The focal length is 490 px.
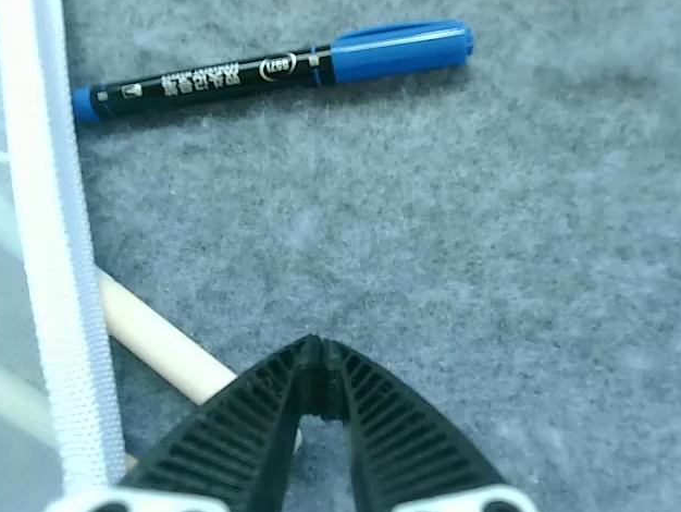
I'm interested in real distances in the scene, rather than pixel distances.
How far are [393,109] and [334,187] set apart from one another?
30 millimetres

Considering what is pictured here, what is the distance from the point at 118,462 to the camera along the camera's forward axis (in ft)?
0.408

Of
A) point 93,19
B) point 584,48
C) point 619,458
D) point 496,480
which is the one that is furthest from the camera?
point 93,19

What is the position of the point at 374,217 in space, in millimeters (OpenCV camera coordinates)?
(10, -11, 142)

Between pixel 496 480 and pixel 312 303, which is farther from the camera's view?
pixel 312 303

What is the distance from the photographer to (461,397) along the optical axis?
0.130 meters

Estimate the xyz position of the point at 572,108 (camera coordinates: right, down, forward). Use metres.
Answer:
(0.067, -0.043, 0.141)

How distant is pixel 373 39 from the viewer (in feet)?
0.463

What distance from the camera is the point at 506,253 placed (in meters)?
0.136

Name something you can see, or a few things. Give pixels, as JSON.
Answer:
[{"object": "white zipper band", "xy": [49, 246]}]

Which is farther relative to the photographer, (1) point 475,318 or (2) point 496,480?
(1) point 475,318

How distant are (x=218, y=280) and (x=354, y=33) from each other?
0.273ft

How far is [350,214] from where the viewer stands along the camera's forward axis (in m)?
0.144

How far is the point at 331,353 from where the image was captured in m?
0.118

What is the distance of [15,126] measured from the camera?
13.2cm

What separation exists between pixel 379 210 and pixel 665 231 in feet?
0.256

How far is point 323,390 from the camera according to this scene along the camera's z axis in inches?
4.47
